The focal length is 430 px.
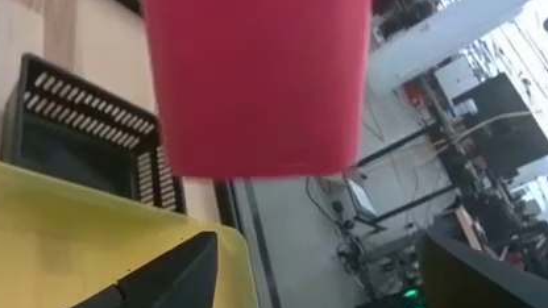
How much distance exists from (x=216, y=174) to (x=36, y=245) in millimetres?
308

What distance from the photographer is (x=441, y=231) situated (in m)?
2.80

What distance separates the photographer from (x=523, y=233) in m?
2.73

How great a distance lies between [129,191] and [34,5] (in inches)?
8.25

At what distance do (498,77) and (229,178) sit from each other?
121.82 inches

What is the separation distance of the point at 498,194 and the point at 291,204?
4.491 feet

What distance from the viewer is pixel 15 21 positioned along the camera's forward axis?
0.40m

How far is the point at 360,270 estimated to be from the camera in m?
2.91

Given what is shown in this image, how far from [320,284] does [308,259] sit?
160mm

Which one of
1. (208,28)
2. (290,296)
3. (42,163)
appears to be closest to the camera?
(208,28)

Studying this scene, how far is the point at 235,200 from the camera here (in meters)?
0.54

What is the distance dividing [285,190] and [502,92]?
1502 millimetres

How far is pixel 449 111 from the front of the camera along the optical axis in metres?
2.79

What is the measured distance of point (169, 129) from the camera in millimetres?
63

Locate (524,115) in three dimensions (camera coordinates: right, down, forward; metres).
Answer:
(1.510, -0.233, 2.549)

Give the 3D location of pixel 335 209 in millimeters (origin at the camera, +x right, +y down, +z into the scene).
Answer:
(453, 414, 3143)

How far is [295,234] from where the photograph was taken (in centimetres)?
250.3

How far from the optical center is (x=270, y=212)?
2.38m

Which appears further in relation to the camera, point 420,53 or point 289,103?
point 420,53

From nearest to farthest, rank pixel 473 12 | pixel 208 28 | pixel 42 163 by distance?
pixel 208 28
pixel 42 163
pixel 473 12

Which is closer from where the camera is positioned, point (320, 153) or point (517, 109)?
point (320, 153)

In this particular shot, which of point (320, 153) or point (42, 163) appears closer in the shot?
point (320, 153)

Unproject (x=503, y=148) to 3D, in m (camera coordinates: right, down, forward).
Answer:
(1.417, -0.036, 2.609)
